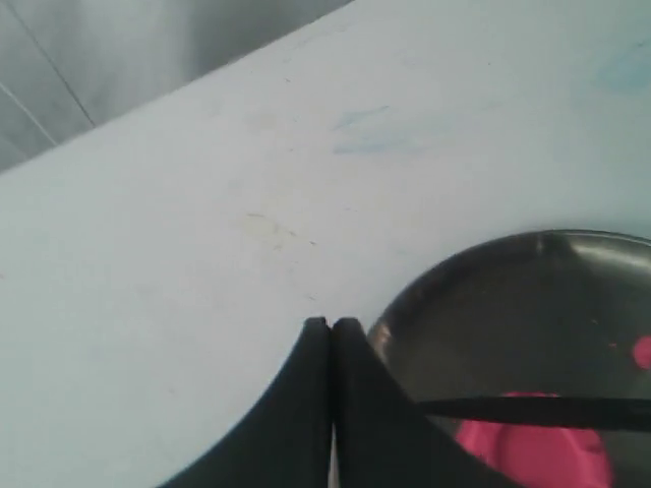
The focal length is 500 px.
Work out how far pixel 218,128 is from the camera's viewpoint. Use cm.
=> 46.8 centimeters
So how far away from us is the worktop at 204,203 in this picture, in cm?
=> 40.9 centimeters
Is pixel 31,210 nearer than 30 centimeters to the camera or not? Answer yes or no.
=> no
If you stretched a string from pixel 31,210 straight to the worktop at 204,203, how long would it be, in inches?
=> 6.2 inches
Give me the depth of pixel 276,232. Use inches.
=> 14.9 inches
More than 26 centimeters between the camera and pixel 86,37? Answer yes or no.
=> yes
